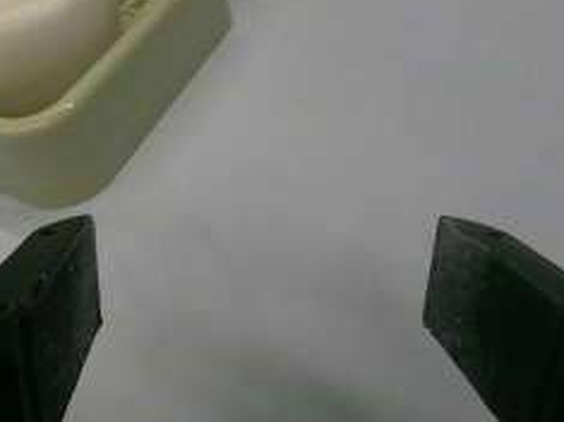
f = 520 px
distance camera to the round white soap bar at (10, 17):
5.7 inches.
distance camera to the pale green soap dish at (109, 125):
6.4 inches.
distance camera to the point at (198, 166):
6.8 inches.
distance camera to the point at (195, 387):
5.1 inches.
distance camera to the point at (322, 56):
8.1 inches.
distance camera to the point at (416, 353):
5.3 inches.
